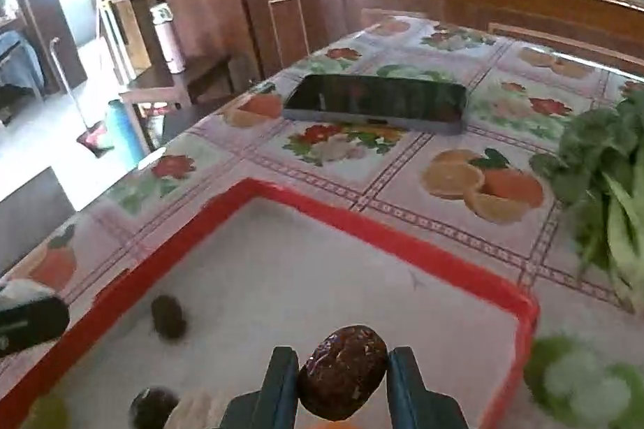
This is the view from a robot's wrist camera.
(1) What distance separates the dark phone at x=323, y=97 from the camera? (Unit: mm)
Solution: 381
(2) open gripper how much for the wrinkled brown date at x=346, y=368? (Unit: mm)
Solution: 20
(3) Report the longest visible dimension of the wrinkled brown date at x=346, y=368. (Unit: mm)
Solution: 29
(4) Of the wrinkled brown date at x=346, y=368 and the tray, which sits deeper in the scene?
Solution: tray
